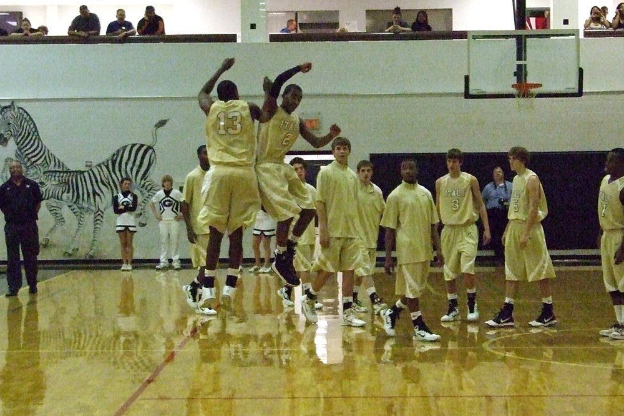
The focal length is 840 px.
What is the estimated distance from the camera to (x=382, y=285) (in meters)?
13.0

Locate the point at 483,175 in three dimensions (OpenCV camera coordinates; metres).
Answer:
(3.42, -0.64, 16.73)

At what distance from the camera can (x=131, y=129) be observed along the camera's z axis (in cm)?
1683

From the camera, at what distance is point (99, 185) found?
16897 millimetres

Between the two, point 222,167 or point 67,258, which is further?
point 67,258

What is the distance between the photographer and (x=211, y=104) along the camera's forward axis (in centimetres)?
746

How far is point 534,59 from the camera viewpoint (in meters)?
13.2

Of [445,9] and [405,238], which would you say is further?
[445,9]

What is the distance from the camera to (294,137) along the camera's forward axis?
8.04 metres

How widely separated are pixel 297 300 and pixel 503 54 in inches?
213

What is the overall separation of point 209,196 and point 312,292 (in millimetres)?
2027

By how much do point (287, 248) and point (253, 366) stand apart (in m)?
1.55

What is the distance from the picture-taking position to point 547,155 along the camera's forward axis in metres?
16.7

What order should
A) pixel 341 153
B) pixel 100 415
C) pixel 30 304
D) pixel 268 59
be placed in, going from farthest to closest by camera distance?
1. pixel 268 59
2. pixel 30 304
3. pixel 341 153
4. pixel 100 415

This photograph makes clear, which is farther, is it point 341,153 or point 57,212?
point 57,212

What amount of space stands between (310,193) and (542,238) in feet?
8.07

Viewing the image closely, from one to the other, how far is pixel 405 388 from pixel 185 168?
37.6ft

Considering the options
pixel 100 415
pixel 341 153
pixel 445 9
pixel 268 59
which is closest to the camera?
pixel 100 415

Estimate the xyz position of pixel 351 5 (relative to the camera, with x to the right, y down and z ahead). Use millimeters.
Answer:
(1053, -5465, 22639)

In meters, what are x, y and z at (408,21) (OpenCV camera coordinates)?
(2.59, -5.00, 22.52)

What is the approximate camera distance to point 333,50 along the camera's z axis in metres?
16.7

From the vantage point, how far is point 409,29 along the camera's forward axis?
57.9 feet

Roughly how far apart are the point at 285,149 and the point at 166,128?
9.28m
